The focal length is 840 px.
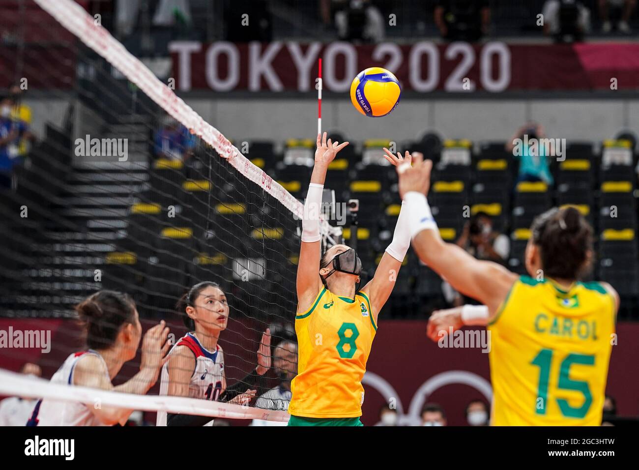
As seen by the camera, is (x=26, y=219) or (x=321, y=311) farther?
(x=26, y=219)

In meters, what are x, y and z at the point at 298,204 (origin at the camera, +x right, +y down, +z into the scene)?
(-0.18, -0.25, 6.88)

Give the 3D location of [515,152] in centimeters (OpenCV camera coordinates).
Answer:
(335, -141, 1428)

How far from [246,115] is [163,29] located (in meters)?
2.32

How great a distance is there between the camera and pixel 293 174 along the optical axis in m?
13.6

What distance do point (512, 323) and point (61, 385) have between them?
2265mm

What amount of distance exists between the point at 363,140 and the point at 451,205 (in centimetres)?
410

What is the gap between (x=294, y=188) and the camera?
13.2 m

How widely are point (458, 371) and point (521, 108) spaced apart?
25.0 ft

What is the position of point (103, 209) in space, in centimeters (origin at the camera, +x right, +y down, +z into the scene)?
(-351, -41, 1362)

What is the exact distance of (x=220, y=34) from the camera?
1694 centimetres

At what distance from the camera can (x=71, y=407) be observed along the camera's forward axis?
4.63m

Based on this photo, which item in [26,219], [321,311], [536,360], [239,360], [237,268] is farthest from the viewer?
[26,219]

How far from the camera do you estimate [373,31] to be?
624 inches

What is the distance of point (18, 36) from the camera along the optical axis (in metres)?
14.3

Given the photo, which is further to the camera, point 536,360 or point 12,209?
point 12,209

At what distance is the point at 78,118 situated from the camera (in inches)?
592

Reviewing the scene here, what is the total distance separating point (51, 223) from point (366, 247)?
4990 millimetres

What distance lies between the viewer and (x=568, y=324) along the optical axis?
3.48 metres

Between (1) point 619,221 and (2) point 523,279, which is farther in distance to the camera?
(1) point 619,221

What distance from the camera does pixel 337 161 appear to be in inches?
569

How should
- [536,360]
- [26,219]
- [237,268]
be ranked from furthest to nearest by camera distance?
[26,219] > [237,268] > [536,360]

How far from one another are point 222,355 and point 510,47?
10.3 m
